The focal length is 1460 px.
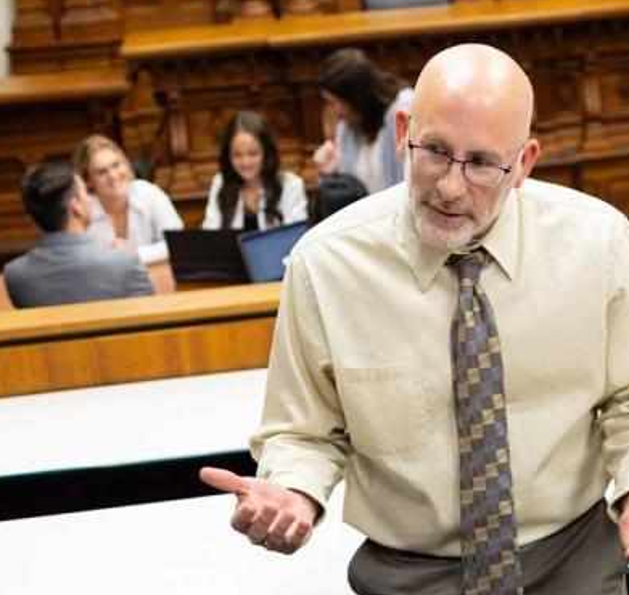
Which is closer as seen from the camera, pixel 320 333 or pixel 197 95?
pixel 320 333

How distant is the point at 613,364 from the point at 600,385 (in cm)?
4

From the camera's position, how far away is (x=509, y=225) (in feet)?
7.02

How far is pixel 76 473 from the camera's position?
118 inches

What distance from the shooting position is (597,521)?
218 centimetres

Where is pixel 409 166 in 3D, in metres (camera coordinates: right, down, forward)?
(0.13, -0.18, 2.08)

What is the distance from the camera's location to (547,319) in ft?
6.90

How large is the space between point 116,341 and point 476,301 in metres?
1.53

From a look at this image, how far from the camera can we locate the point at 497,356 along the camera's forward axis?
208 centimetres

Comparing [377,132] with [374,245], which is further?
[377,132]

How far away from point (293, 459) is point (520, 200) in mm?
513

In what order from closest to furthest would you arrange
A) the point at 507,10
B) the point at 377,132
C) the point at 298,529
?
the point at 298,529 < the point at 377,132 < the point at 507,10

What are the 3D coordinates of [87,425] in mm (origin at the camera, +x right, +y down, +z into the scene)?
(-489, 279, 3220)

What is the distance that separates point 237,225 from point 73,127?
2.15 meters

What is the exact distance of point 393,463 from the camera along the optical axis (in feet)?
6.95

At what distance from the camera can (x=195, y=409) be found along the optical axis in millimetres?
3249

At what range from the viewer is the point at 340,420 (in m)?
2.19

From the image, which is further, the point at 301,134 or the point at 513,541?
the point at 301,134

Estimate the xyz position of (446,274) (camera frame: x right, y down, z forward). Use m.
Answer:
(0.19, -0.03, 2.12)

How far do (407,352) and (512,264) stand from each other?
0.65 ft

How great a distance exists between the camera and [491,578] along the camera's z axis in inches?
81.3

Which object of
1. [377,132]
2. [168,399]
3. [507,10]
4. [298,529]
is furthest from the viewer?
[507,10]

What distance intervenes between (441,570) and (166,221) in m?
2.99
